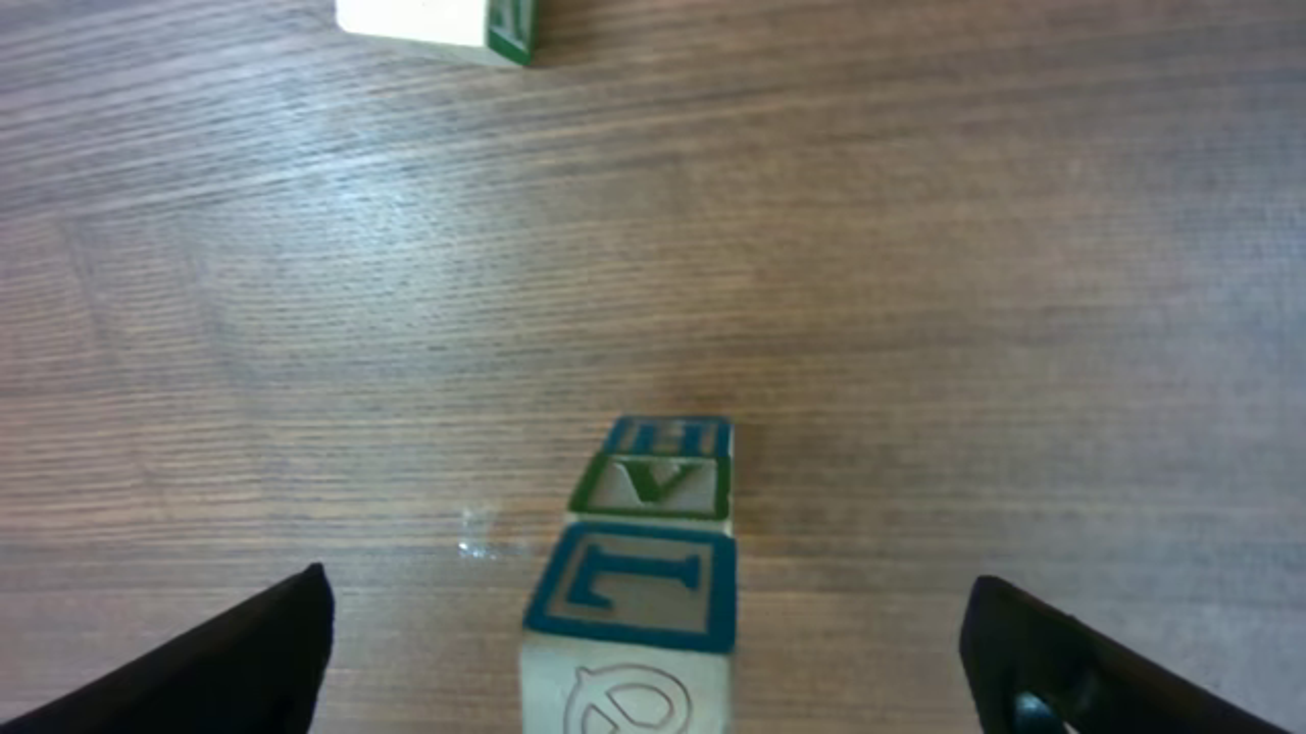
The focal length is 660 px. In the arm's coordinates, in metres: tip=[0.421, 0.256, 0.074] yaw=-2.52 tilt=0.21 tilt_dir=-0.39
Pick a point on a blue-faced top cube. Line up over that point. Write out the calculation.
Blue-faced top cube: at (645, 435)
Going straight down, the gripper lands at: (645, 607)
Gap right in the image: about -0.007 m
Gap up in the image: about 0.004 m
Image right, in the arm's axes = (cos(yaw), sin(yaw)) = (cos(-2.52), sin(-2.52)) = (-0.813, -0.582)
Image up, in the arm's axes = (-sin(yaw), cos(yaw)) = (0.582, -0.813)
Move = gap right * image right + gap up * image up = -0.007 * (-0.813, -0.582) + 0.004 * (0.582, -0.813) = (0.008, 0.001) m
New position = tip + move = (0.421, 0.256) + (0.008, 0.001) = (0.429, 0.257) m
Length of the move = sqrt(0.008^2 + 0.001^2) = 0.008 m
Lined up already (within 0.02 m)? 0.008 < 0.02, so yes
